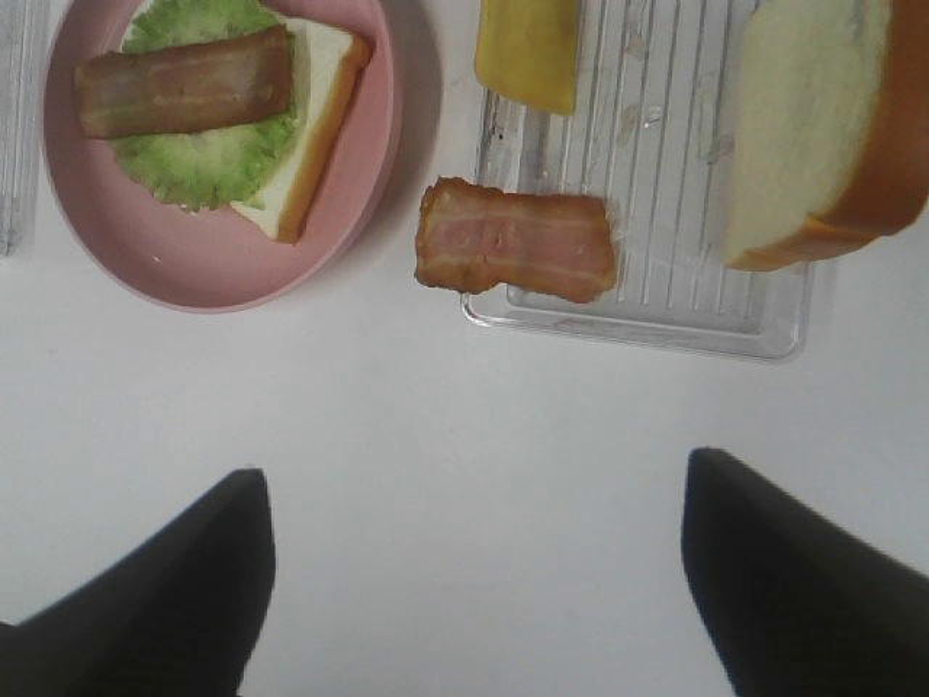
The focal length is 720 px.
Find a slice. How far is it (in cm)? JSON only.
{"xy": [831, 170], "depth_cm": 20.5}
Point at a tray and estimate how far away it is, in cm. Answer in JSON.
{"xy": [646, 144], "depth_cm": 33.3}
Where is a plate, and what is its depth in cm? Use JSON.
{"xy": [201, 262], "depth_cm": 39.0}
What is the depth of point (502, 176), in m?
0.35
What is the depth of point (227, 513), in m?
0.10
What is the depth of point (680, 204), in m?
0.33
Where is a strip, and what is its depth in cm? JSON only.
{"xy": [192, 87], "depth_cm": 36.5}
